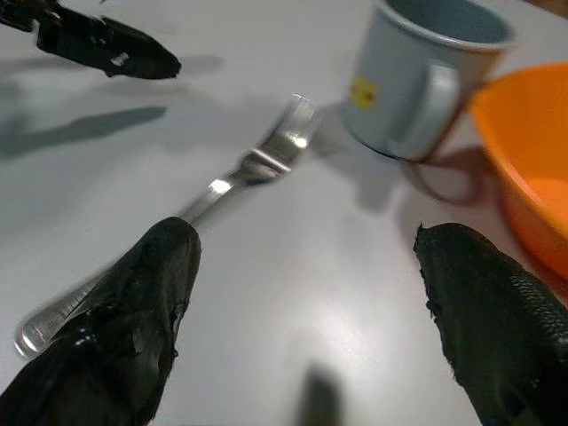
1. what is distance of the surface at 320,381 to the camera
139 millimetres.
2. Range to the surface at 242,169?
198 millimetres.
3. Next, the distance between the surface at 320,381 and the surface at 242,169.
112 millimetres.
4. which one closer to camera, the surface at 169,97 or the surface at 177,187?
The surface at 177,187.
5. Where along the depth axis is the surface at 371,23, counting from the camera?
183 millimetres.
